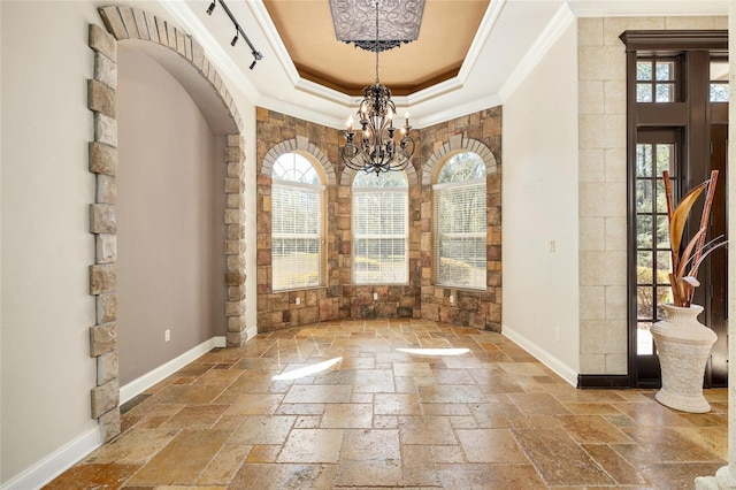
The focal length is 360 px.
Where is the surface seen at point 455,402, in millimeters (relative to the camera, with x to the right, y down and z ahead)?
(646, 1153, 2615)

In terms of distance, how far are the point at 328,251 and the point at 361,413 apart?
3.21 metres

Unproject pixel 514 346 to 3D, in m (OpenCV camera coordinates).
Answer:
(1.65, 1.14, 4.00)

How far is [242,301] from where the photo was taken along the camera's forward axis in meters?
4.07

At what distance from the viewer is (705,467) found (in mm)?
1829

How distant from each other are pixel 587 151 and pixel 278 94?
11.7 feet

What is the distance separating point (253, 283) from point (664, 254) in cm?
419

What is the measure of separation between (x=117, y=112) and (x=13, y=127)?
3.75 ft

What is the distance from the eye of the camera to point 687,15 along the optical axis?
2.82 metres

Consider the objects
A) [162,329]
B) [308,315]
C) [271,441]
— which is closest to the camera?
[271,441]

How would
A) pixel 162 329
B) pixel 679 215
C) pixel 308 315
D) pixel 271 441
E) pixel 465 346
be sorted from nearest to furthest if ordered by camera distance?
pixel 271 441
pixel 679 215
pixel 162 329
pixel 465 346
pixel 308 315

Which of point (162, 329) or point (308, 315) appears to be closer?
point (162, 329)

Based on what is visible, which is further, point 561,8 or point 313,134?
point 313,134

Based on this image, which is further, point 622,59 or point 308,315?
point 308,315

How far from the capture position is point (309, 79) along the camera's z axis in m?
4.63

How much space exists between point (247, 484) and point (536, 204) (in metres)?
3.38

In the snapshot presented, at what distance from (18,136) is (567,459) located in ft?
10.4

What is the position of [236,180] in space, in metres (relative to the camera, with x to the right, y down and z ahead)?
(-1.49, -0.73, 4.02)

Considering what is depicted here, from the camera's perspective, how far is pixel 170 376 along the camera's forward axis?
3.14 metres

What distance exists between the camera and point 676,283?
8.41 feet

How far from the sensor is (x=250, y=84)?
4.25 metres

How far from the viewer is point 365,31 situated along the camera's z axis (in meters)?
3.61

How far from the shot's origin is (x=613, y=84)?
9.33 feet
